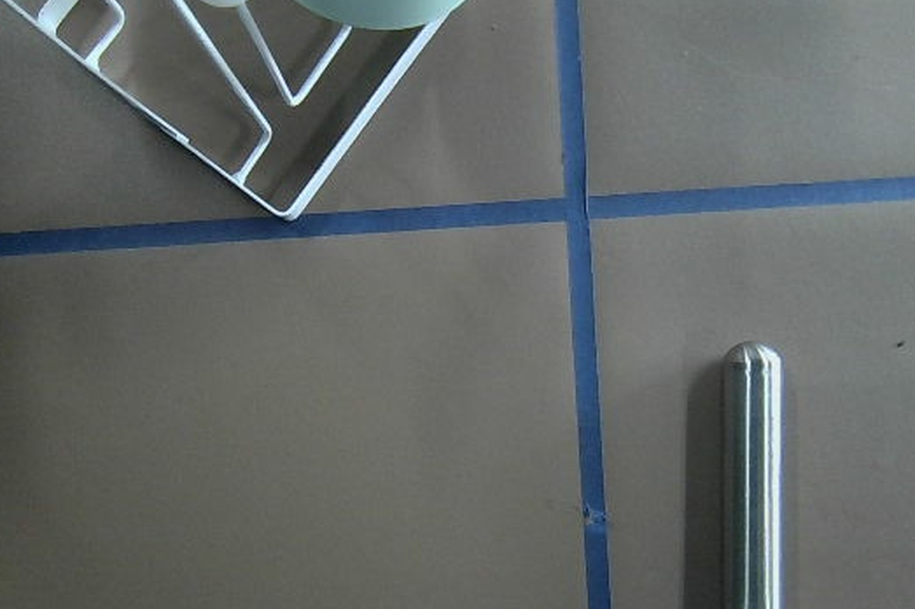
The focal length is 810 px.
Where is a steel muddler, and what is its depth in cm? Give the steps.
Position in the image: (751, 564)
Endpoints: (725, 567), (782, 567)
Apparent span = 782 - 725 = 57 px
Real span ≈ 2.3 cm
Depth = focal length * real span / apparent span = 810 * 2.3 / 57 = 32.7 cm
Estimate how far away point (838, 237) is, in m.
0.348
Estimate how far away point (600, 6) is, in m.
0.344
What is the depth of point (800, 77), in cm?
34.5
